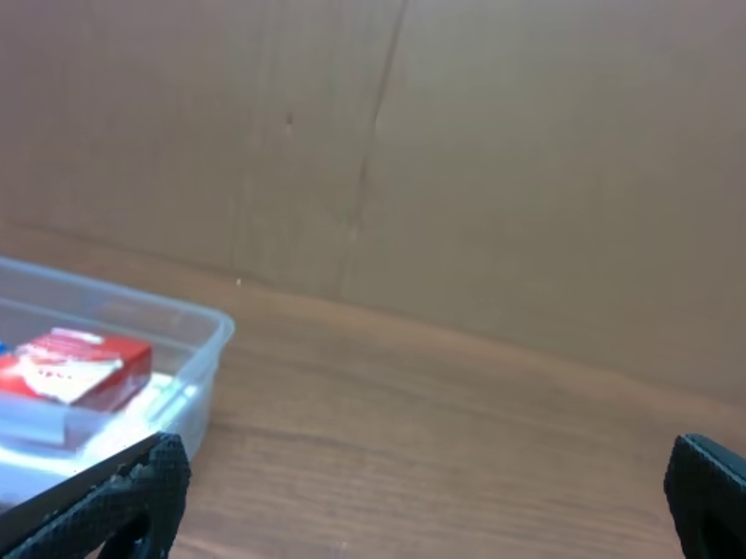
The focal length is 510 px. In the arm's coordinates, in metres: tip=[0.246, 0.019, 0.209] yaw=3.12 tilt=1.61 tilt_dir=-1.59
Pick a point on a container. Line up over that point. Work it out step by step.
Container: at (0, 300)
Going straight down, the gripper lands: below the picture
Error right in the picture: about -0.295 m
Error up in the picture: about 0.274 m
Picture right, in the arm's axes = (cos(yaw), sin(yaw)) = (cos(3.12), sin(3.12)) = (-1.000, 0.022)
Picture up, in the arm's axes = (-sin(yaw), cos(yaw)) = (-0.022, -1.000)
Move = error right * picture right + error up * picture up = -0.295 * (-1.000, 0.022) + 0.274 * (-0.022, -1.000) = (0.289, -0.280) m
New position = tip + move = (0.246, 0.019) + (0.289, -0.280) = (0.535, -0.261) m
Distance to move = sqrt(0.289^2 + (-0.280)^2) = 0.402 m
Lined up already (within 0.02 m)? 0.402 >= 0.02, so no
